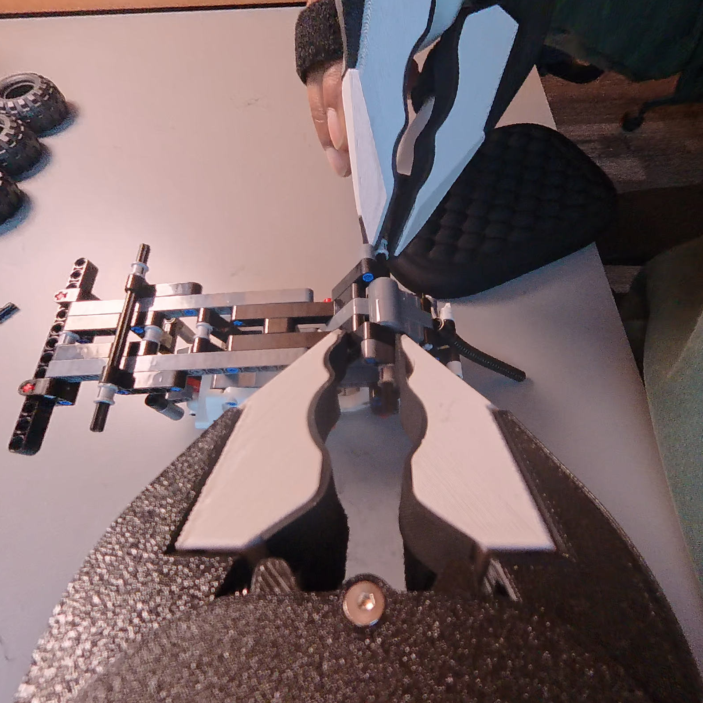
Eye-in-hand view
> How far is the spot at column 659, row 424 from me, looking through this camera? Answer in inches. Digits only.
7.3
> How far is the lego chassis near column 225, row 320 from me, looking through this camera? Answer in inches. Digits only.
7.2
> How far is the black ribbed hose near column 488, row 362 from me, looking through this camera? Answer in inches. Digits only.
7.6
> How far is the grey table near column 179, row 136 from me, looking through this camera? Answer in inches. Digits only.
13.9
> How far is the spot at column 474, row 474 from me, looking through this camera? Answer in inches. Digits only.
2.9
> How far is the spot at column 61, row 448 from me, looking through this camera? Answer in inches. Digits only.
8.8
